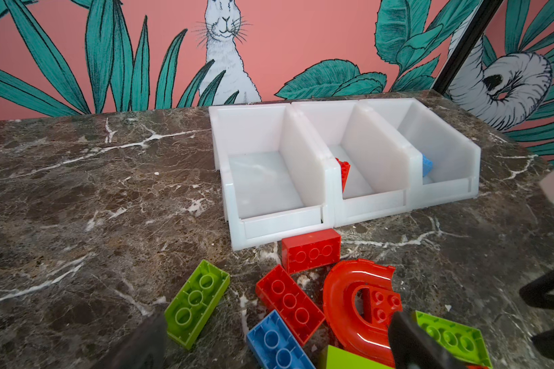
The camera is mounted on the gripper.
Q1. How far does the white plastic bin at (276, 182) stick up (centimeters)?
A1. 7.8 cm

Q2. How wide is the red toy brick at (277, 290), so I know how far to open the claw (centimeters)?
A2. 3.0 cm

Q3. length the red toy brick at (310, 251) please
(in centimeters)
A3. 6.8 cm

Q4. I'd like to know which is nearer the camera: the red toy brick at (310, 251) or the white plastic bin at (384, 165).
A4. The red toy brick

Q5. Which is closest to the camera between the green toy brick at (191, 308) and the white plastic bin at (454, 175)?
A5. The green toy brick

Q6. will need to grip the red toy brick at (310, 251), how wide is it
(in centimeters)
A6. 3.7 cm

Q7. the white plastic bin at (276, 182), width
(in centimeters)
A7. 12.4 cm

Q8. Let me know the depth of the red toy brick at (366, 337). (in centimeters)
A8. 20.9 cm

